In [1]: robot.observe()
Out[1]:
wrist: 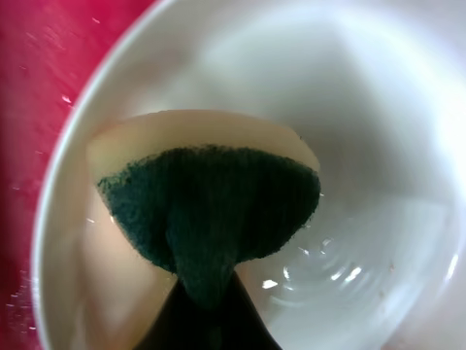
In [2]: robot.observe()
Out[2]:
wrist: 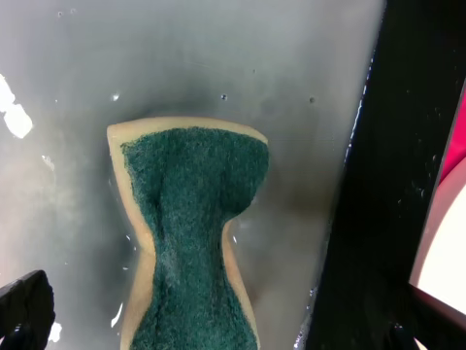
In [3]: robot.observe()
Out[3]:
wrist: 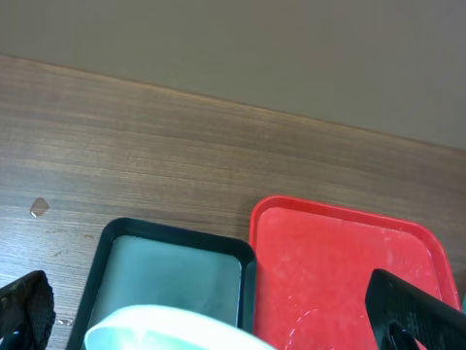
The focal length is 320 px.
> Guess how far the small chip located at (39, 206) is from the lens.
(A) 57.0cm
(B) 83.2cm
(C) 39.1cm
C
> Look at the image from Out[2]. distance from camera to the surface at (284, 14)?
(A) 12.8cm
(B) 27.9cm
A
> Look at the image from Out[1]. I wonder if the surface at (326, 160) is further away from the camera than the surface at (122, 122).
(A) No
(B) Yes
B
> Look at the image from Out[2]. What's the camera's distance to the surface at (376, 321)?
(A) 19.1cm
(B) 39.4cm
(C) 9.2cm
C
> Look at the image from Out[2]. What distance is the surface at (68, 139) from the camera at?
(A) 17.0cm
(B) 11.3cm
B
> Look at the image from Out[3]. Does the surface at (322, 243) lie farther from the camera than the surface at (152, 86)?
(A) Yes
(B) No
B
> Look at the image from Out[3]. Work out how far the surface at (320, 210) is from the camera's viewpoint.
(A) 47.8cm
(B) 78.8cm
A
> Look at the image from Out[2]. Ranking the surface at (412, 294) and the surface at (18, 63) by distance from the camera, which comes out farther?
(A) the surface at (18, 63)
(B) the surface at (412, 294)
A
